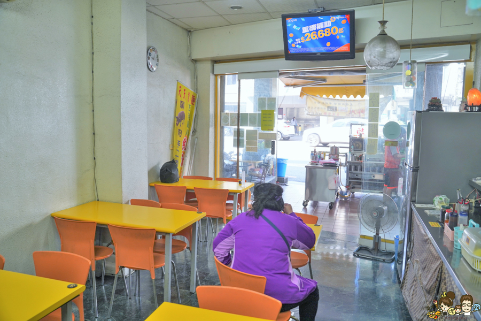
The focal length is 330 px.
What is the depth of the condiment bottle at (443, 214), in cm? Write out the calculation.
Endpoints: (447, 205), (441, 223)
Physical size ≈ 14.8 cm
Size in the image = sqrt((447 - 441)^2 + (223 - 205)^2) = 19 px
Distance from the camera = focal length * physical size / size in the image = 330 * 14.8 / 19 = 257.1 cm
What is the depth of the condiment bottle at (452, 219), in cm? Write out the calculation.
Endpoints: (453, 211), (452, 230)
Physical size ≈ 13.7 cm
Size in the image = sqrt((453 - 452)^2 + (230 - 211)^2) = 19 px
Distance from the camera = focal length * physical size / size in the image = 330 * 13.7 / 19 = 237.9 cm
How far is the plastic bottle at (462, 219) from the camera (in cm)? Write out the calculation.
Endpoints: (464, 210), (463, 225)
Physical size ≈ 10.0 cm
Size in the image = sqrt((464 - 463)^2 + (225 - 210)^2) = 15 px
Distance from the camera = focal length * physical size / size in the image = 330 * 10.0 / 15 = 220.0 cm
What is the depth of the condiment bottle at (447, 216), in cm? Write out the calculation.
Endpoints: (450, 208), (447, 223)
Physical size ≈ 11.1 cm
Size in the image = sqrt((450 - 447)^2 + (223 - 208)^2) = 15 px
Distance from the camera = focal length * physical size / size in the image = 330 * 11.1 / 15 = 244.2 cm
